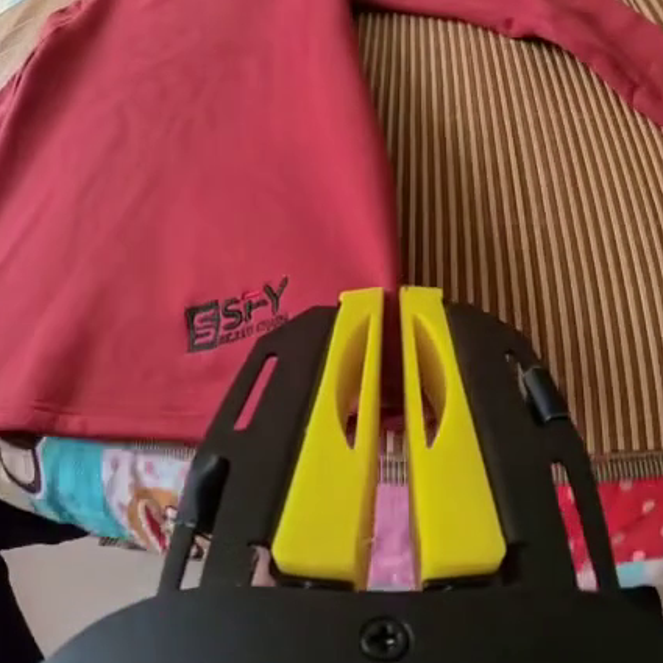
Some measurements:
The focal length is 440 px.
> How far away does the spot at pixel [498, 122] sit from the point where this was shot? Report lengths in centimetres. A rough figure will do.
Maybe 26 centimetres.
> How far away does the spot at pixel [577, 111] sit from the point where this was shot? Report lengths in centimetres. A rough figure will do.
Maybe 25 centimetres.
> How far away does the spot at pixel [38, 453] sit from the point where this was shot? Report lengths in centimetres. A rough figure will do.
Maybe 28 centimetres.
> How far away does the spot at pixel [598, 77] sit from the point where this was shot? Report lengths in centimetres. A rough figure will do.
Maybe 25 centimetres.
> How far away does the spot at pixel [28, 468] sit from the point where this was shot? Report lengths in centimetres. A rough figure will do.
Maybe 29 centimetres.
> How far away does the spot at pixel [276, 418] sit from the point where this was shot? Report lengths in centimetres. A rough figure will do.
Maybe 8 centimetres.
